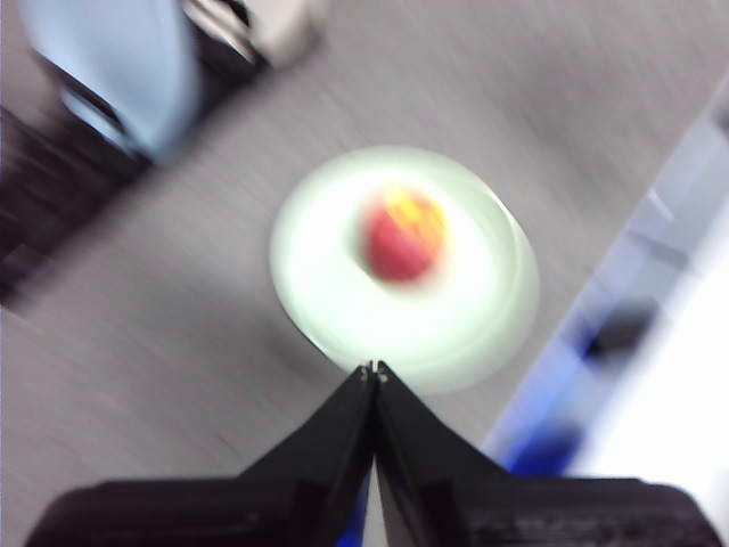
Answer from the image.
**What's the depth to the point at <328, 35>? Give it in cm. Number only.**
57.1

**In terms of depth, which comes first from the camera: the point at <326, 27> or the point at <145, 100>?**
point at <145, 100>

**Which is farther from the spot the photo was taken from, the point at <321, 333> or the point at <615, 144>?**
point at <615, 144>

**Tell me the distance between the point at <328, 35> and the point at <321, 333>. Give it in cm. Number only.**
34.8

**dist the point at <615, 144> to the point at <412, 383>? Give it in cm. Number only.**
30.8

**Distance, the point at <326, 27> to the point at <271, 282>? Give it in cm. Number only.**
31.3

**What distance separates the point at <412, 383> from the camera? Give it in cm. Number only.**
39.7

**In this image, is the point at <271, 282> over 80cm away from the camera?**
No

